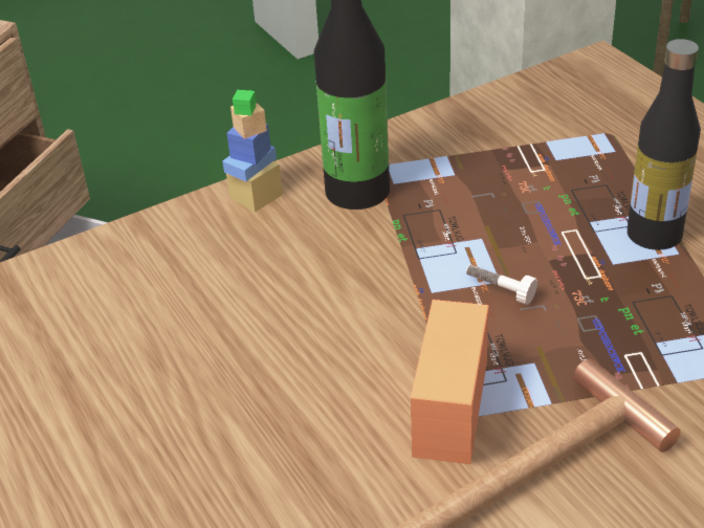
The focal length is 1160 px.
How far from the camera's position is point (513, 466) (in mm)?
1004

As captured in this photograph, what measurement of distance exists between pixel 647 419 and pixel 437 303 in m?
0.22

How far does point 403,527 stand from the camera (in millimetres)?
961

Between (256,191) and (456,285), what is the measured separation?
0.26 meters

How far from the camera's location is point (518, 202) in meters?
1.33

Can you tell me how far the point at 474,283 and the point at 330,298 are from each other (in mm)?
152

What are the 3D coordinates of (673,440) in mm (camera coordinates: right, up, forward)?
(287, -158, 1037)

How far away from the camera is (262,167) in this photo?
1327 millimetres

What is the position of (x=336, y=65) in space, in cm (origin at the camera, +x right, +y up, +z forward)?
(-1.6, 20.8, 121.7)

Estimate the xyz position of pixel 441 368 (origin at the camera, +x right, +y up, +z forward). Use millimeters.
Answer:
(79, -92, 1024)

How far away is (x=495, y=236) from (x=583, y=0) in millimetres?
1438

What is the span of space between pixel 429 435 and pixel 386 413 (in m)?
0.08

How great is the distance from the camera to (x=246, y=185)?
1.32m

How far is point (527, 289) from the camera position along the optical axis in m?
1.18

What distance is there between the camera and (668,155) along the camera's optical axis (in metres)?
1.18

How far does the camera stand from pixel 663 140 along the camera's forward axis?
116.7cm

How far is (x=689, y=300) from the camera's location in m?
1.19
